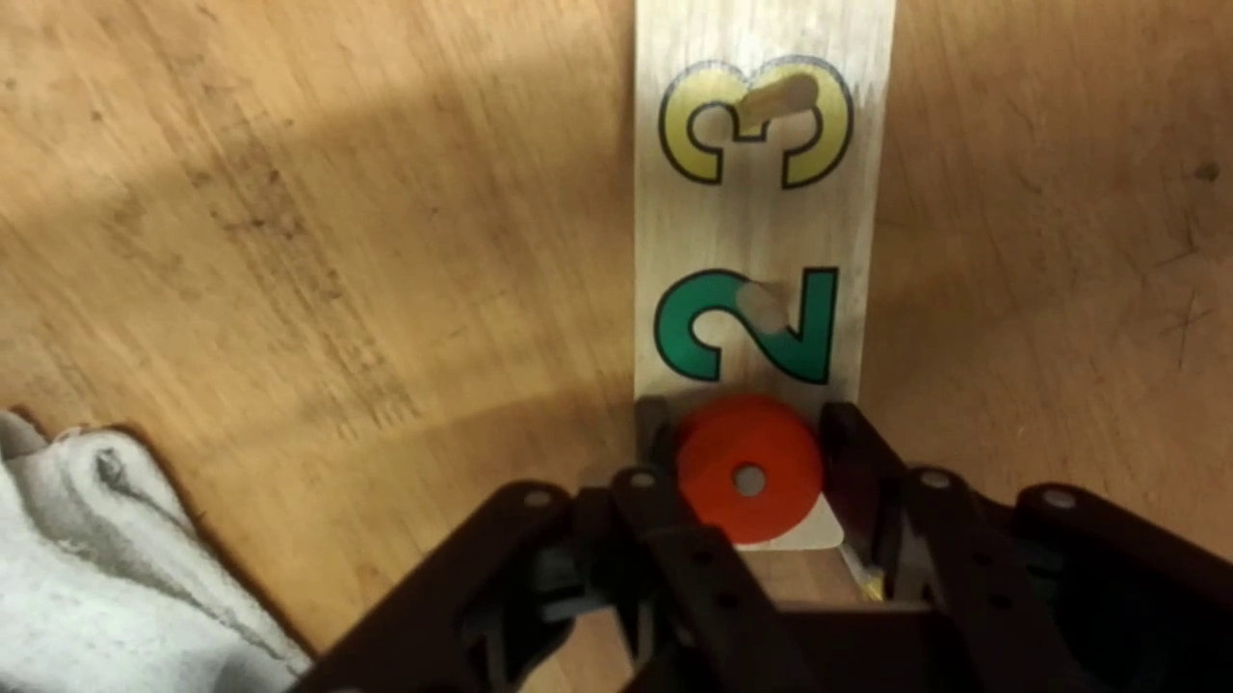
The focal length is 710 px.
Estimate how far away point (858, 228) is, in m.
0.164
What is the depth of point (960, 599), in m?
0.089
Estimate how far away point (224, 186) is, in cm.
16.3
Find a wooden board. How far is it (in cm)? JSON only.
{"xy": [755, 193], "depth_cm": 16.1}
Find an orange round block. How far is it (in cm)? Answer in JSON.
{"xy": [743, 434], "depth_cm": 16.0}
